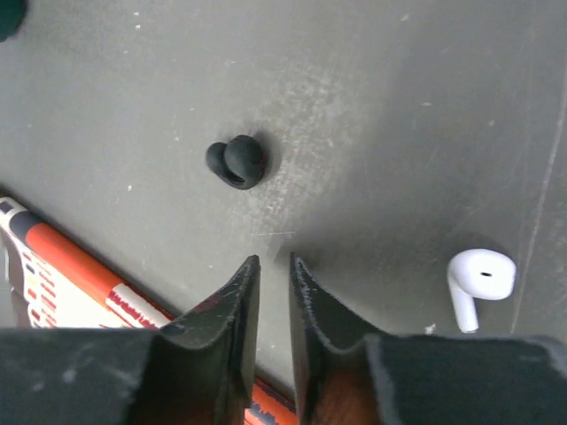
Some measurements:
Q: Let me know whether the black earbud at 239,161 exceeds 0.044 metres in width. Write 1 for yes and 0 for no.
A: 0
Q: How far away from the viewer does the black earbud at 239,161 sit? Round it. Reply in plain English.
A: That's 0.14 metres.
